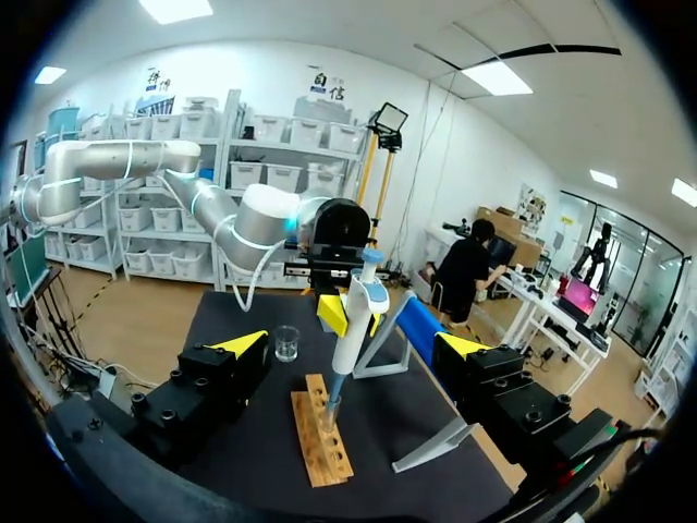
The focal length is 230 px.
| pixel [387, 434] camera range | 39.7 centimetres |
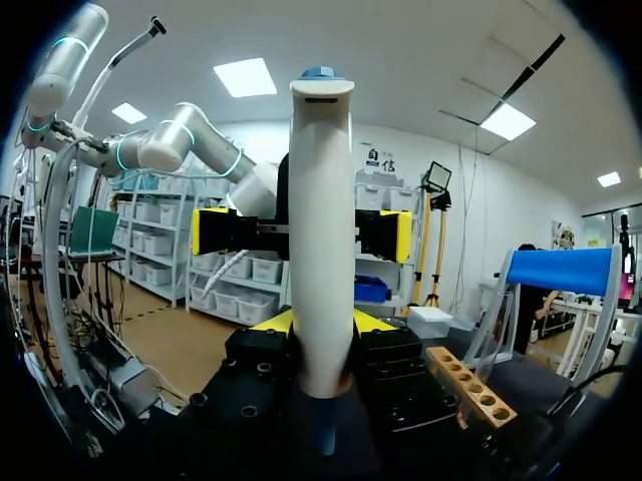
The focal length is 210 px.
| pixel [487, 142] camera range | 208.9 centimetres |
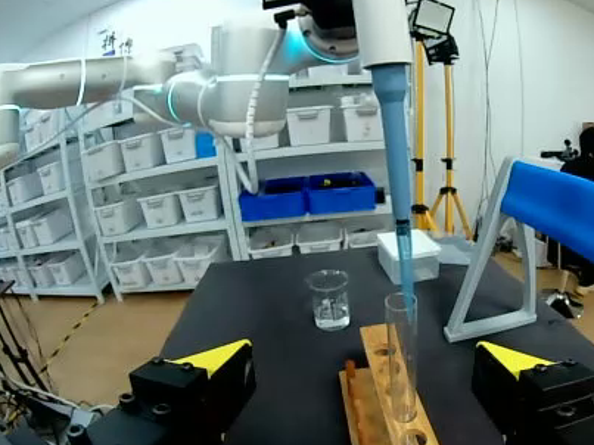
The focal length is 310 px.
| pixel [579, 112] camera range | 203.0 centimetres |
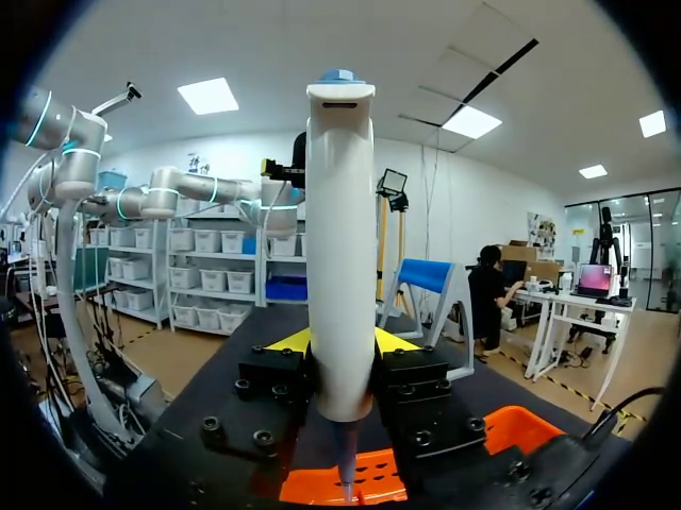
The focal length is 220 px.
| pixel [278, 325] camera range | 77.3 centimetres |
